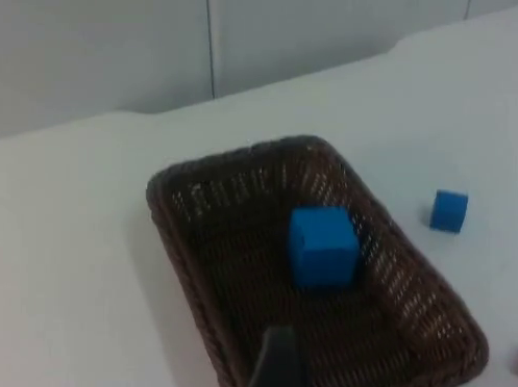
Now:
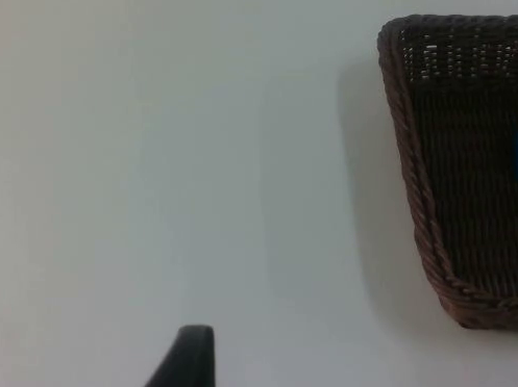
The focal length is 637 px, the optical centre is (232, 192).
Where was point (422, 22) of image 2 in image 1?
[181, 170]
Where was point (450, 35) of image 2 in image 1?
[209, 174]
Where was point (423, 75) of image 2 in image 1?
[198, 212]
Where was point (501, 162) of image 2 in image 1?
[281, 274]
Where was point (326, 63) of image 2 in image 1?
[111, 219]
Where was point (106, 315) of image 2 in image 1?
out of view
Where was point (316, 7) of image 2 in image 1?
[90, 166]
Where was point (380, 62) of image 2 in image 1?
[153, 219]
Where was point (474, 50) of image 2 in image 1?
[233, 180]
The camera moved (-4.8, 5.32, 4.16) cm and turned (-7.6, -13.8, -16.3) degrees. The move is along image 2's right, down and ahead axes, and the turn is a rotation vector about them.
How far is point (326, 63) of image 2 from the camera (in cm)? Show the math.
Match in image 1: (111, 219)
Lens distortion: small
Without the rotation = (111, 219) rotated by (7.6, 13.8, 16.3) degrees = (273, 122)
Parallax in y = 122 - 63 = 59 px
Pixels from centre = 122 - 192 = -70 px
Depth = (focal length · move down - pixels from centre · move ahead) / parallax = (637 · 5.32 - (-70) · 4.16) / 59 = (3388.84 - (-291.2)) / 59 = 3680.04 / 59 = 62.4 cm
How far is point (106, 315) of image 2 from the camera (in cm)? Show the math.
Match in image 1: out of view, so can't triangulate
Depth by eye ≈ 44.4 cm
